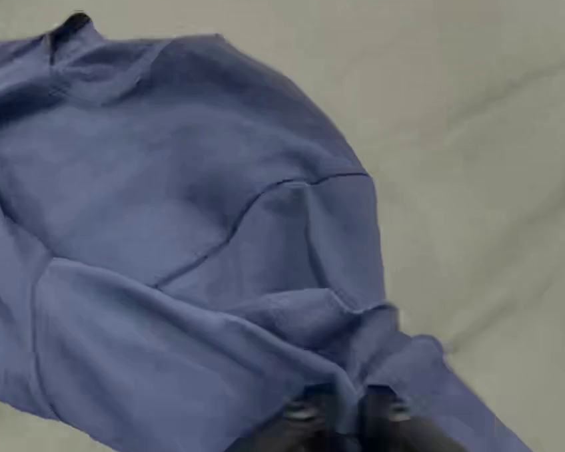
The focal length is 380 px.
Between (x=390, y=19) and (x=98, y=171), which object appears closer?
(x=98, y=171)

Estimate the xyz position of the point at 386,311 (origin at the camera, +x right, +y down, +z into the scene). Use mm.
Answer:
(29, 24, 102)

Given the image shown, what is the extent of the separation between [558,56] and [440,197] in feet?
0.497

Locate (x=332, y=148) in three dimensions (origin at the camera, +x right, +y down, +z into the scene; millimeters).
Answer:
(21, -33, 159)

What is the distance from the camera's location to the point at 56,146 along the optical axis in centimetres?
16.0

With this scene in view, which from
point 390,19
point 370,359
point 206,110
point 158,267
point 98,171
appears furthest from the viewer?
point 390,19

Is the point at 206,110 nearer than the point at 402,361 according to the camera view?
No

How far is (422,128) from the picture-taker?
16.3 cm

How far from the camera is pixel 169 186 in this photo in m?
0.131

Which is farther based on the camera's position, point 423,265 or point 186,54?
point 186,54

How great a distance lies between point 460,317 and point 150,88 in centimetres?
18.1

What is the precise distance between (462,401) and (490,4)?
0.278m

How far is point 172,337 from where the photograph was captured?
0.100m

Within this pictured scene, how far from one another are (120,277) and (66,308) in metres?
0.023

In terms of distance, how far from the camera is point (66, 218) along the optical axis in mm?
133

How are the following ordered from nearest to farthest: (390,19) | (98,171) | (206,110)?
(98,171), (206,110), (390,19)

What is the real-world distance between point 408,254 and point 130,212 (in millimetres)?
101

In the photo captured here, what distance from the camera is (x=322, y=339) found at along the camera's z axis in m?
0.092

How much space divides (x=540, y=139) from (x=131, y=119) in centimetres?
19.9

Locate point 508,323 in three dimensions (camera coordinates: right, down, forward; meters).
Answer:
(0.076, 0.034, 0.110)

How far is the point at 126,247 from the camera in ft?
0.394

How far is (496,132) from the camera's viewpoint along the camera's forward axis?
0.154 metres

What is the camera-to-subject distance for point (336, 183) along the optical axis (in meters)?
0.135
